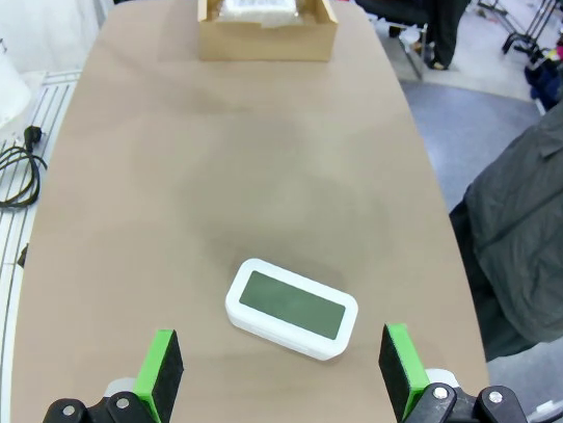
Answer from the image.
Input: For this photo, is pixel (x=382, y=211) or the bare clock at (x=292, y=309) closer to the camera? Tell me briefly.
Output: The nearer one is the bare clock at (x=292, y=309).
Input: Where along the depth axis is pixel (x=555, y=63), counting from the camera? Tell me briefly.
Output: Depth: 230.4 cm.
Input: I want to know how far pixel (x=245, y=38) is from the camera. Tell me briefly.
Output: Looks like 61.5 cm.
Input: Figure out whether pixel (x=199, y=371) or pixel (x=101, y=182) is nearer the camera. Tell me briefly.
Output: Looks like pixel (x=199, y=371).
Input: Okay, pixel (x=389, y=12) versus pixel (x=220, y=242): which one's closer to the camera? Tell me briefly.
Output: Pixel (x=220, y=242) is nearer.
